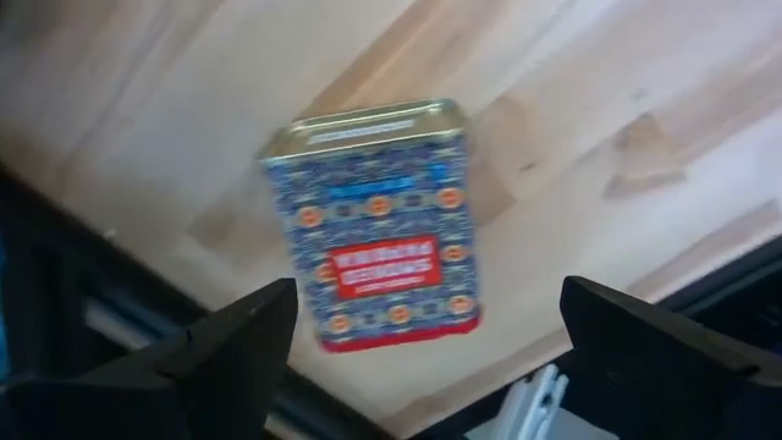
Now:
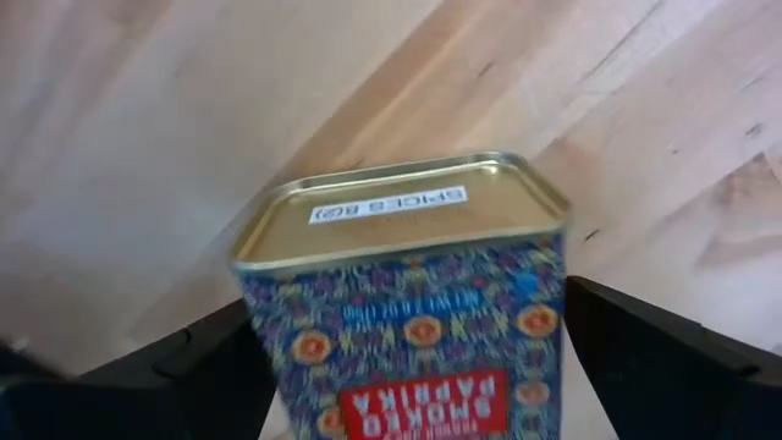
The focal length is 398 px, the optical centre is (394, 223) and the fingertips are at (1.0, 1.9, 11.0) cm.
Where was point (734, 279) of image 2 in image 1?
[632, 207]
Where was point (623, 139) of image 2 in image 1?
[548, 97]
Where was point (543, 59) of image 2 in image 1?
[491, 36]
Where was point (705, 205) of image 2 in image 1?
[609, 149]
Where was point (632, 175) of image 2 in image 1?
[555, 124]
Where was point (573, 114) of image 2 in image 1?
[512, 77]
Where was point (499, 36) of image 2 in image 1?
[461, 19]
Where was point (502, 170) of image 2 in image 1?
[442, 111]
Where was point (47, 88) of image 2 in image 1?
[149, 45]
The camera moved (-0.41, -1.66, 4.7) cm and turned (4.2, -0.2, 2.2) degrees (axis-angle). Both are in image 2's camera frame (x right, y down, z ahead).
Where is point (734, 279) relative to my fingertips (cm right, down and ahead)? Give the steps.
Same point in image 1: (632, 207)
Lens distortion: small
Corrected for the turn = (632, 207) rotated by (-4.2, 0.2, -2.2) degrees = (633, 227)
Shift in x = 633 - 734 = -101 px
Pixels from centre = 633 - 394 = 239 px
Depth = (focal length · move right - pixels from centre · move ahead) / shift = (398 · (-0.41) - 239 · 4.7) / (-101) = (-163.18 - 1123.3) / (-101) = -1286.48 / (-101) = 12.7 cm
Right of the camera ≈ 11.0 cm
Down from the camera ≈ 1.8 cm
Offset = (right, down, depth) - fingertips = (11.0, 1.8, 12.7) - (1.0, 1.9, 11.0) = (10.0, -0.1, 1.7) cm
Between the fingers? no
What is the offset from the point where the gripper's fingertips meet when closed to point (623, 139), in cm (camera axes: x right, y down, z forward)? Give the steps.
Same point in image 1: (548, 97)
Lens distortion: small
Corrected for the turn = (548, 97) rotated by (-4.2, 0.2, -2.2) degrees = (542, 123)
Shift in x = 542 - 623 = -81 px
Pixels from centre = 542 - 394 = 148 px
Depth = (focal length · move right - pixels from centre · move ahead) / shift = (398 · (-0.41) - 148 · 4.7) / (-81) = (-163.18 - 695.6) / (-81) = -858.78 / (-81) = 10.6 cm
Right of the camera = (x - centre x) · depth / focal length = (623 - 394) · 10.6 / 398 = 6.1 cm
Down from the camera = (y - centre y) · depth / focal length = (139 - 223) · 10.6 / 398 = -2.2 cm
Offset = (right, down, depth) - fingertips = (6.1, -2.2, 10.6) - (1.0, 1.9, 11.0) = (5.1, -4.1, -0.4) cm
Between the fingers? no
